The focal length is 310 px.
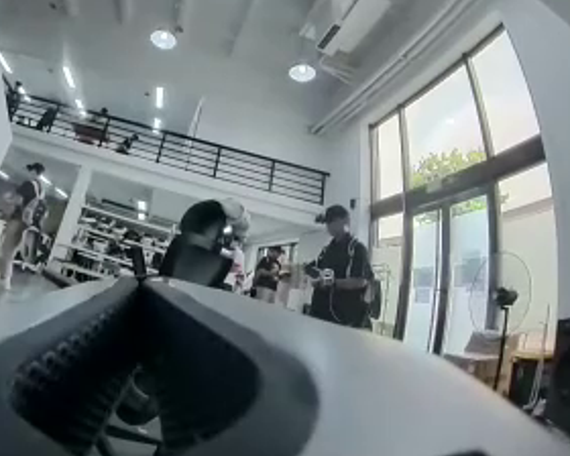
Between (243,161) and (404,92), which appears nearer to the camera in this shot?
(404,92)

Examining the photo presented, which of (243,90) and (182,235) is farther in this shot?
(243,90)

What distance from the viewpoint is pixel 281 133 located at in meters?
7.389

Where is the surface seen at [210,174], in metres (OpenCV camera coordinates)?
(-1.550, -1.125, 6.564)

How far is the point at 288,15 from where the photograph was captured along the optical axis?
5382mm

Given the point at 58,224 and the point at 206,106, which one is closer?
the point at 58,224

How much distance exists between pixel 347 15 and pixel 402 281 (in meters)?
4.342

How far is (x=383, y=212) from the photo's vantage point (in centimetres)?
625.7

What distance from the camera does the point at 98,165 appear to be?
528.9 centimetres

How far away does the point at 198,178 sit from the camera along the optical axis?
6.132 metres

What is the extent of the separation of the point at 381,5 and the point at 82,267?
23.538ft

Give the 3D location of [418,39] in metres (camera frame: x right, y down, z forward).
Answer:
(2.364, -2.729, 4.599)

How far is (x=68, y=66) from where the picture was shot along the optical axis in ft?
16.379

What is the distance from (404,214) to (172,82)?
217.73 inches

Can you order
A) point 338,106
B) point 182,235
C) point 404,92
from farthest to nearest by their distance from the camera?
point 338,106 → point 404,92 → point 182,235

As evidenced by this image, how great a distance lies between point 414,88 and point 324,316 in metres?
4.857

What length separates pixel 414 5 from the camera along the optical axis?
4689mm

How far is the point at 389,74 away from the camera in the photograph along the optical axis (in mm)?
5437

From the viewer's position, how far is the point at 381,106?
6277mm

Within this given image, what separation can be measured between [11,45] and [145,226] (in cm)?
542.5

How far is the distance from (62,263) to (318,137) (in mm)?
6485

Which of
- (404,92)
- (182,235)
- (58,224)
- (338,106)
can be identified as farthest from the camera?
(338,106)

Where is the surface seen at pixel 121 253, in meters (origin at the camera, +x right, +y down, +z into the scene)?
(-3.168, 0.669, 5.751)
